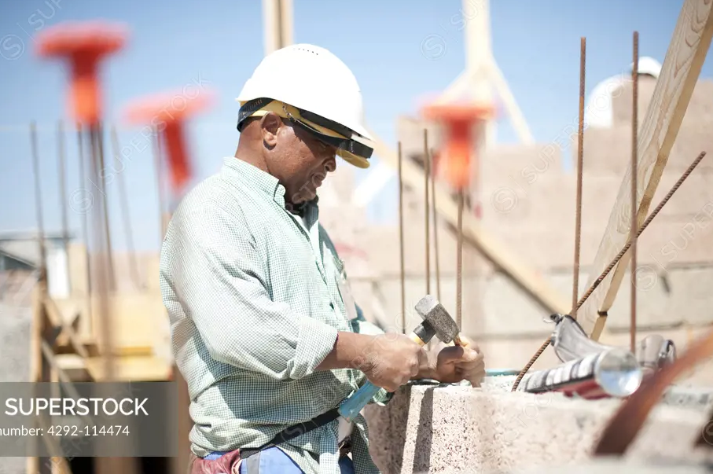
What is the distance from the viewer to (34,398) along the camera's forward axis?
483 centimetres

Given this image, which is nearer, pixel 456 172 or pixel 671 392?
pixel 671 392

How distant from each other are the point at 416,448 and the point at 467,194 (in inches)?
230

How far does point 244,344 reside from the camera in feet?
6.22

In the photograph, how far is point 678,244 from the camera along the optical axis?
8002 mm

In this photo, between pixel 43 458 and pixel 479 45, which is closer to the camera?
pixel 43 458

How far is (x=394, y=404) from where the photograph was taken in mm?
2787

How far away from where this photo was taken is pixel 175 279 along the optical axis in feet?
6.82

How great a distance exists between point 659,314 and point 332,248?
21.5ft

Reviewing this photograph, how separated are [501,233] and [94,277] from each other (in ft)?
24.0

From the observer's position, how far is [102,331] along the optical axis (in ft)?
4.02

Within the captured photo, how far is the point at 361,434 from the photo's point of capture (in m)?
2.45

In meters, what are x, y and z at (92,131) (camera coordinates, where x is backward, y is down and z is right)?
(-1.17, -0.17, -0.43)

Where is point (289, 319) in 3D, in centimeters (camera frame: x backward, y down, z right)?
(-193, 22, -18)

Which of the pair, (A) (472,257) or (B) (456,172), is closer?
(A) (472,257)

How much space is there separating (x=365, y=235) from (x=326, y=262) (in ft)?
17.9

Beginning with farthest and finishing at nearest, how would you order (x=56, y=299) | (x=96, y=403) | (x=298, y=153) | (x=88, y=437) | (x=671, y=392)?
(x=56, y=299)
(x=88, y=437)
(x=96, y=403)
(x=298, y=153)
(x=671, y=392)

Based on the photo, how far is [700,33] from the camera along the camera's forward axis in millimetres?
2161

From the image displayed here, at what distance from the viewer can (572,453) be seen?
1.76 meters

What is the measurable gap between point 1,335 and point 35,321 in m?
0.27

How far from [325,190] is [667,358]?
535 centimetres

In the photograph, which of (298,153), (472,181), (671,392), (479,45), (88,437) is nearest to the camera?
(671,392)

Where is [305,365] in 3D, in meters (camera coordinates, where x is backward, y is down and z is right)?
(-1.92, 0.34, -0.14)
